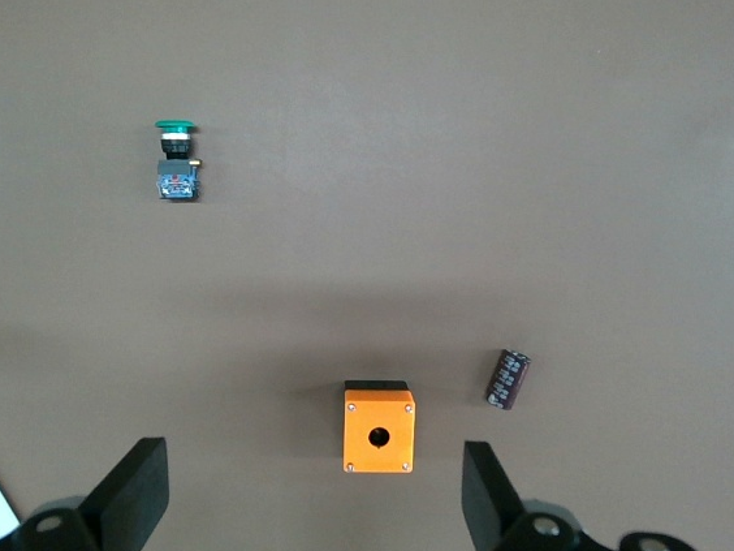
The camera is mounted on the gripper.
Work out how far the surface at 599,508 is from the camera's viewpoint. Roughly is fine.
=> ~0.62 m.
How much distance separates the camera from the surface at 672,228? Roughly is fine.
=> ~0.57 m.
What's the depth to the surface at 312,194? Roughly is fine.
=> ~0.54 m.
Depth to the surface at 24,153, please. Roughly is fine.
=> ~0.52 m.
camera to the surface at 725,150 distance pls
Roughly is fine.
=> ~0.56 m.
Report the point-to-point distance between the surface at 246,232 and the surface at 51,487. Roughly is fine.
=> ~0.38 m.
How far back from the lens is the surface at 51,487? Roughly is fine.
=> ~0.57 m.
